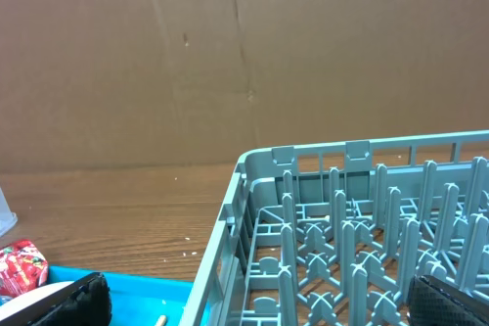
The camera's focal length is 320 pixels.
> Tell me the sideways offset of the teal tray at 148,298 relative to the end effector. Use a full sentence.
The horizontal offset in the image from the tool tip to the teal tray at 148,298 is 0.121m to the left.
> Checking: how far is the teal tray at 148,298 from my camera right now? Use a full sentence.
The teal tray at 148,298 appears at a camera distance of 0.341m.
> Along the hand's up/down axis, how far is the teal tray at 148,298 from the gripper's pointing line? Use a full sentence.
The up/down move of the end effector in its own frame that lines it up with the teal tray at 148,298 is 0.191m down.
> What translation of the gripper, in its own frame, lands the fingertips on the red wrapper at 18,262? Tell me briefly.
Go 0.293m to the left, 0.183m down and 0.227m forward.
